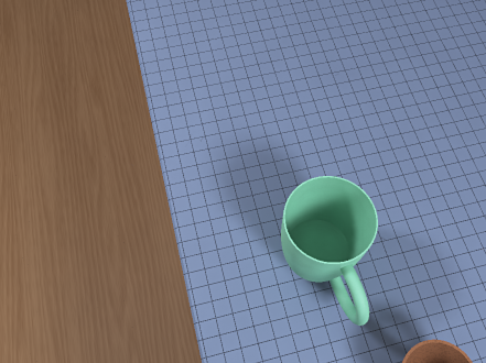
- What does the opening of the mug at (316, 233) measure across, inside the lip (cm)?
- 6.9cm
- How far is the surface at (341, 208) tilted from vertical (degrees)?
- 5 degrees
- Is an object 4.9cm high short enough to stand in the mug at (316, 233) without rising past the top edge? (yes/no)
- Yes
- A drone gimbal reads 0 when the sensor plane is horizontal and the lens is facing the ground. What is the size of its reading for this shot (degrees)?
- 26 degrees
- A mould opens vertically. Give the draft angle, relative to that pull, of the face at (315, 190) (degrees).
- 1 degree
